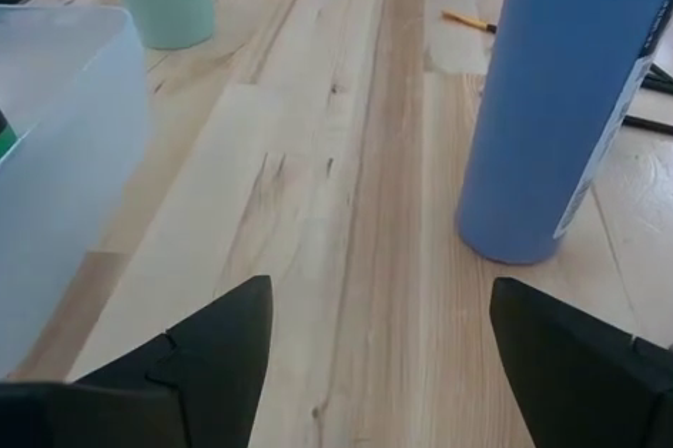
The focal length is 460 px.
If someone looks at this photo as it is, which side, right or left, should they search for the tray at (x=36, y=199)? -> left
If you ran np.fliplr on the photo, which side would the tray at (x=36, y=199) appear on, left or right? -> right
If the robot's leftward approach in the camera view was meant to end in line with the blue bottle at (x=578, y=99), which error did it make, overshot or stopped short? -> overshot
